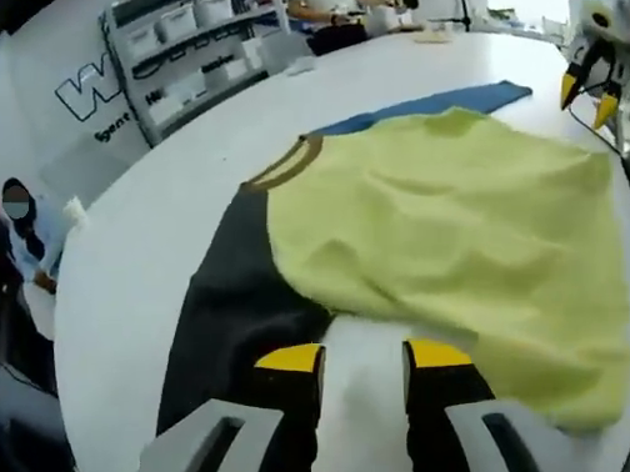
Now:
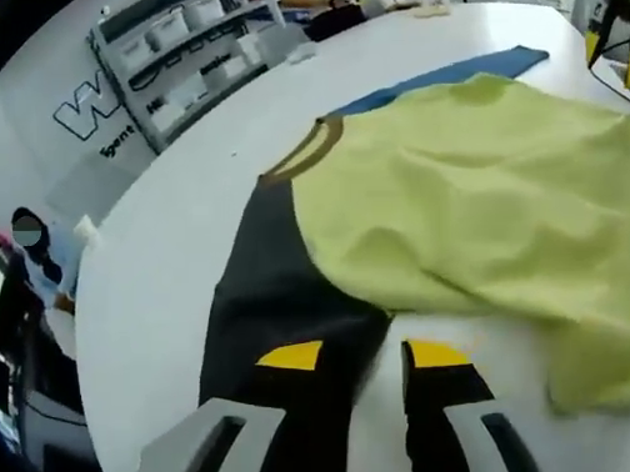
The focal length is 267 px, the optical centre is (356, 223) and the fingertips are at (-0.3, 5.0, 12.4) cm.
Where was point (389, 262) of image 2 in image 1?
[339, 271]
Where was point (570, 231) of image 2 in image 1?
[502, 259]
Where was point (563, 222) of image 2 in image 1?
[496, 251]
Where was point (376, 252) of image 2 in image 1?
[330, 261]
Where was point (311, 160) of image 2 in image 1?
[289, 174]
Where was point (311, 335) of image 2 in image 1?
[267, 327]
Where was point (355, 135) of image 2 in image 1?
[330, 155]
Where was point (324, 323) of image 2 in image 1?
[279, 317]
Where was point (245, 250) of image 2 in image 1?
[222, 247]
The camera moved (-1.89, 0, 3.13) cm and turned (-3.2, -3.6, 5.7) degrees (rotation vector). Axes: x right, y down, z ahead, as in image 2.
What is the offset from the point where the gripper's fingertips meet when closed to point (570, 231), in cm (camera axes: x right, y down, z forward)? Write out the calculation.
In image 1: (502, 259)
Lens distortion: too large to triangulate
Depth ≈ 13.0 cm
Right of the camera ≈ 13.7 cm
Down from the camera ≈ 0.5 cm
Offset = (right, down, depth) − fingertips = (13.7, 0.5, 13.0) − (-0.3, 5.0, 12.4) = (14.0, -4.5, 0.6) cm
Between the fingers? no
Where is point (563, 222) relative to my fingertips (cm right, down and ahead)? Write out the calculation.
In image 1: (496, 251)
Lens distortion: too large to triangulate
Depth ≈ 13.6 cm
Right of the camera ≈ 13.6 cm
Down from the camera ≈ 0.0 cm
Offset = (right, down, depth) − fingertips = (13.6, 0.0, 13.6) − (-0.3, 5.0, 12.4) = (13.9, -5.0, 1.2) cm
Between the fingers? no
